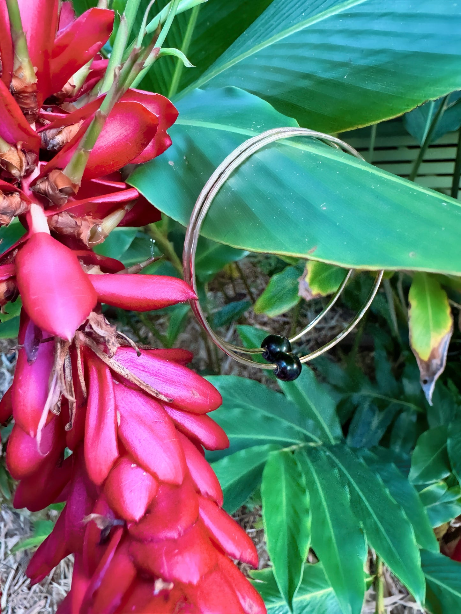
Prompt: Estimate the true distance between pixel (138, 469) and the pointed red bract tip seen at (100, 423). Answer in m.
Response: 0.016 meters.

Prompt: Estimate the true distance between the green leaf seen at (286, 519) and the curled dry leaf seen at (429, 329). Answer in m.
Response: 0.109 meters.

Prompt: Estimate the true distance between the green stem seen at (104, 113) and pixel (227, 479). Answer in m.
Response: 0.194 meters.

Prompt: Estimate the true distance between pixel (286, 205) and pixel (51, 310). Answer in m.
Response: 0.089 meters.

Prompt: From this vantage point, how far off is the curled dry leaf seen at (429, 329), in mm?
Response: 243 millimeters.

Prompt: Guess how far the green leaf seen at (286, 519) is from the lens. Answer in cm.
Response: 23.8 centimeters.

